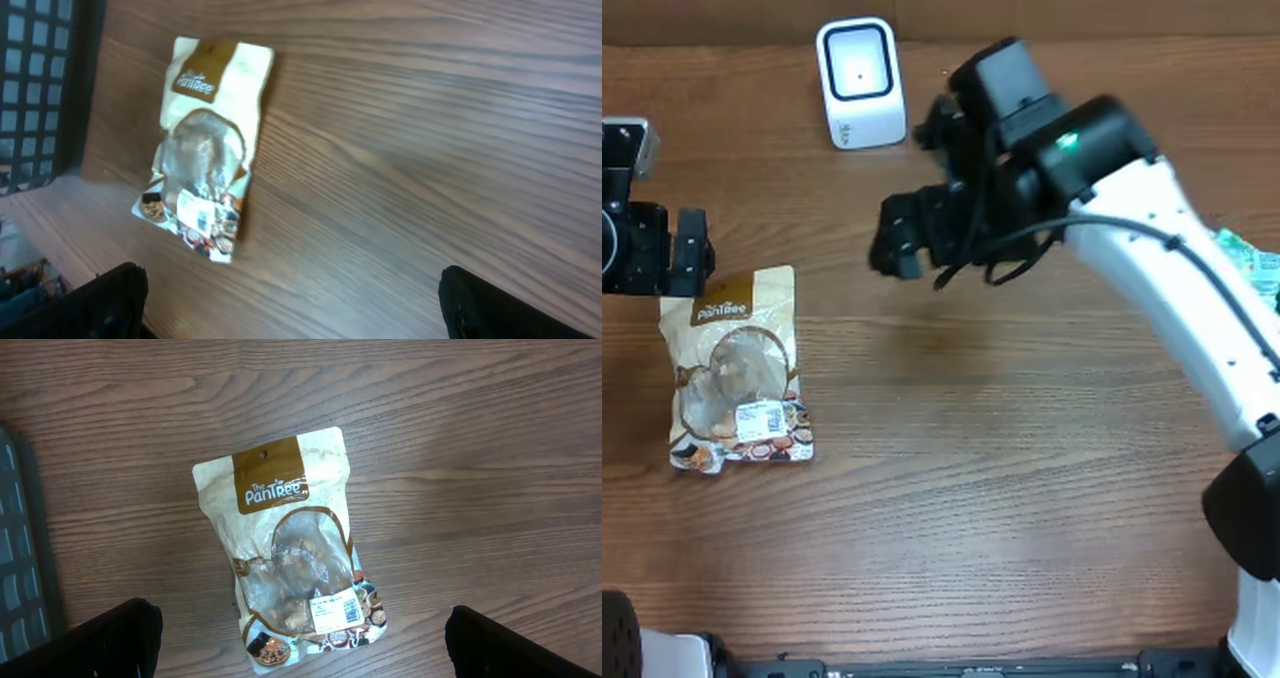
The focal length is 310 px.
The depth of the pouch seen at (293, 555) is 30.1 cm.
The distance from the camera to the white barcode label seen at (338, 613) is 30.2 cm.
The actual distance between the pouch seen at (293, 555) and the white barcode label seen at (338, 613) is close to 7.2 cm.
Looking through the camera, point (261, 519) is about 29.1 cm away.
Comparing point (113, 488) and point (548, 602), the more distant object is point (548, 602).
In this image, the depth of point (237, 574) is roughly 31.5 cm.
